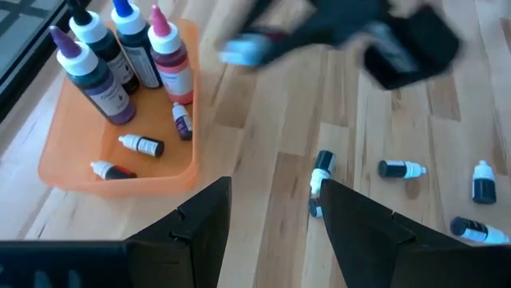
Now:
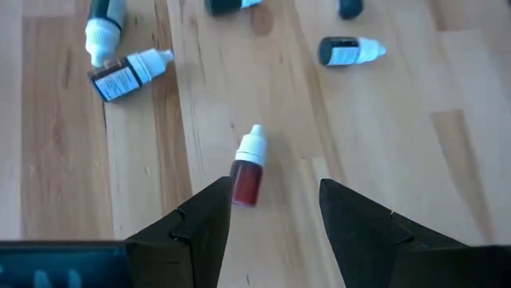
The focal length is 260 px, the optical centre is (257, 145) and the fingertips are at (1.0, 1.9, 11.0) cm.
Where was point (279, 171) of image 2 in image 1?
out of view
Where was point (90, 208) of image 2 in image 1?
[290, 276]
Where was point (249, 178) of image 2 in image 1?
out of view
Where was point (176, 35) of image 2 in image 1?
[356, 185]
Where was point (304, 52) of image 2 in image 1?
[440, 220]
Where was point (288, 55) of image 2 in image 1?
[427, 219]
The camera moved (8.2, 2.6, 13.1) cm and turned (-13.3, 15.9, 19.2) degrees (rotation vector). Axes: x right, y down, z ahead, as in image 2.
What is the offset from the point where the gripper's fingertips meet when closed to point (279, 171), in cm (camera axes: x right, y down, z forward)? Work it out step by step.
Match in image 1: out of view, so can't triangulate
Depth: about 17.0 cm
Right of the camera = (x - centre x) * depth / focal length = (279 - 257) * 17.0 / 260 = 1.4 cm
Down from the camera = (y - centre y) * depth / focal length = (171 - 145) * 17.0 / 260 = 1.7 cm
From the fingertips = (right, down, depth) - fingertips = (1.4, 1.7, 17.0) - (1.0, 1.9, 11.0) = (0.4, -0.2, 6.0) cm
Between the fingers? no
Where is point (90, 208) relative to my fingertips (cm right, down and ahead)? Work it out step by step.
Match in image 1: (290, 276)
Lens distortion: small
With the camera's turn undone = (290, 276) rotated by (13.3, -15.9, -19.2) degrees = (247, 202)
Disparity in x = 247 - 90 = 157 px
Pixels from centre = 247 - 257 = -10 px
Depth = (focal length * move right - pixels from centre * move ahead) / disparity = (260 * 8.2 - (-10) * 13.1) / 157 = (2132 - (-131)) / 157 = 2263 / 157 = 14.4 cm
Right of the camera: about -9.4 cm
Down from the camera: about 3.5 cm
From the fingertips = (right, down, depth) - fingertips = (-9.4, 3.5, 14.4) - (1.0, 1.9, 11.0) = (-10.4, 1.6, 3.4) cm
Between the fingers? no
